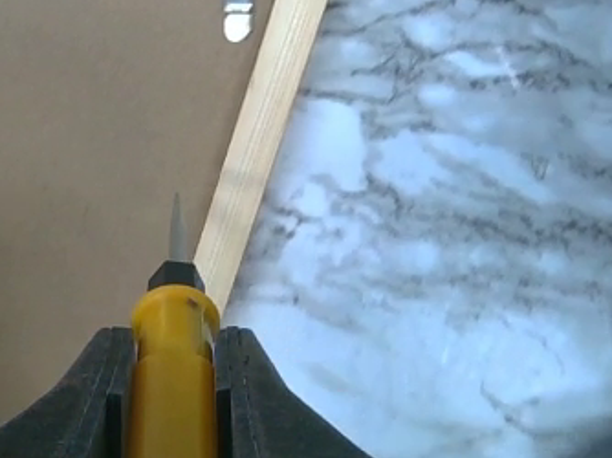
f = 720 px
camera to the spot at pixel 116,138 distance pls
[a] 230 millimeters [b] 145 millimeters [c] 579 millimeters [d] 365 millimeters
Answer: a
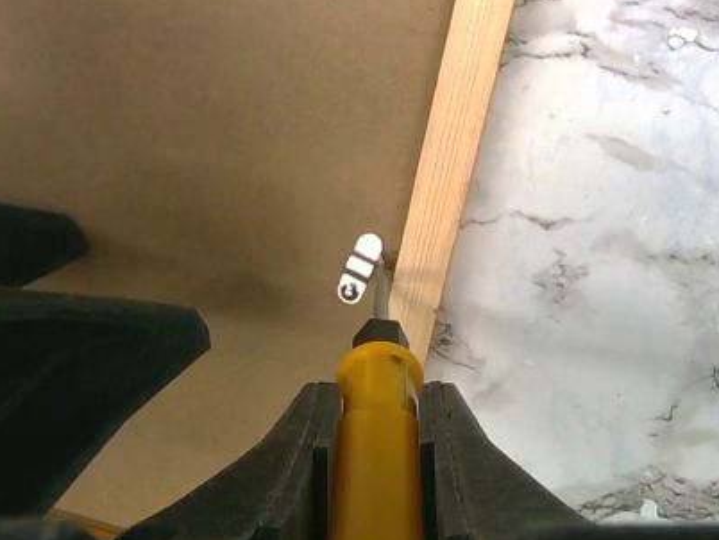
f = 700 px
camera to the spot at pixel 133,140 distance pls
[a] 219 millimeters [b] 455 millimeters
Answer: a
